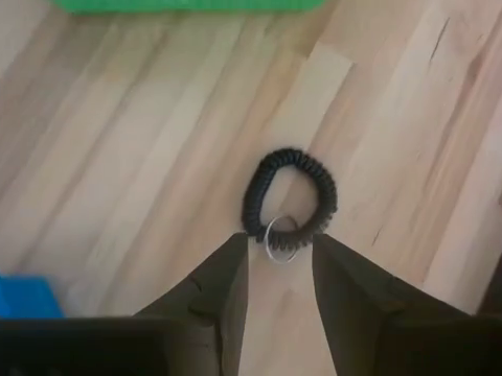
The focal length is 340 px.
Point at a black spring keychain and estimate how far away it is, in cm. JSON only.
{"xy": [286, 240], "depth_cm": 17.1}
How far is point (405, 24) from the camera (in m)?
0.19
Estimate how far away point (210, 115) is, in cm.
17.0
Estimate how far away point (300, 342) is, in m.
0.17
